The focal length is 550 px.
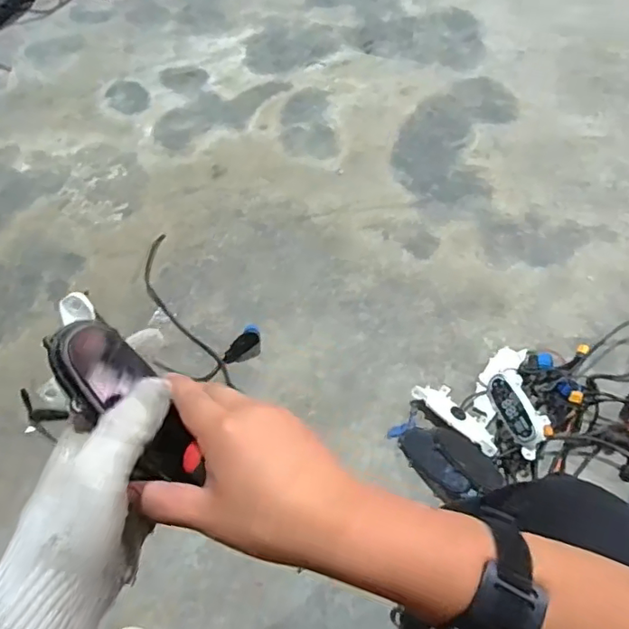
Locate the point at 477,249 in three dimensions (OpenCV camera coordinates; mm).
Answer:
(314, -124, 1058)

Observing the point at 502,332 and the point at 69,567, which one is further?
the point at 502,332

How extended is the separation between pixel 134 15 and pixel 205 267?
2.405ft

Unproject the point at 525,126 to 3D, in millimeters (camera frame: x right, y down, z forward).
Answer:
(481, -428, 1253)

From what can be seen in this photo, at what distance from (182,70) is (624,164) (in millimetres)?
971

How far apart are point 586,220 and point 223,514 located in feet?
3.429

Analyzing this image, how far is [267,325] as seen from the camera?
39.01 inches

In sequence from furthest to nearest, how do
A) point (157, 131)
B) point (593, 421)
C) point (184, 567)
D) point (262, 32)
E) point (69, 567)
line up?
point (262, 32) > point (157, 131) > point (593, 421) > point (184, 567) > point (69, 567)

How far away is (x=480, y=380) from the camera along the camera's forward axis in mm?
932

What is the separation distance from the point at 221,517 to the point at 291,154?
946 millimetres

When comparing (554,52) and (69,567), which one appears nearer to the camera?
(69,567)

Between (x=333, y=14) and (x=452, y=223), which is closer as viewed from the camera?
(x=452, y=223)

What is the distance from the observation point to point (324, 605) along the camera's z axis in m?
0.787

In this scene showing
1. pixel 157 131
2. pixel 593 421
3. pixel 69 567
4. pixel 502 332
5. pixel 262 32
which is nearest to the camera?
pixel 69 567

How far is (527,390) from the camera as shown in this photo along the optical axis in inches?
35.62

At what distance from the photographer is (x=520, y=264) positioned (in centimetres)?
105.1

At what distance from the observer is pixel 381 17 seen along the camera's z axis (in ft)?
4.364

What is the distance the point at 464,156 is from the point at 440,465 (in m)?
0.663

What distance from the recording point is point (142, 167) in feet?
3.720

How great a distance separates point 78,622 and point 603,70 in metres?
1.638

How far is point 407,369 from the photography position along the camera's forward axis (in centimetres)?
92.8

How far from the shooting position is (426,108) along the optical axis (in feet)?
4.011

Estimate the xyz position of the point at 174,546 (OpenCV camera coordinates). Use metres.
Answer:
(-0.207, 0.344, 0.816)
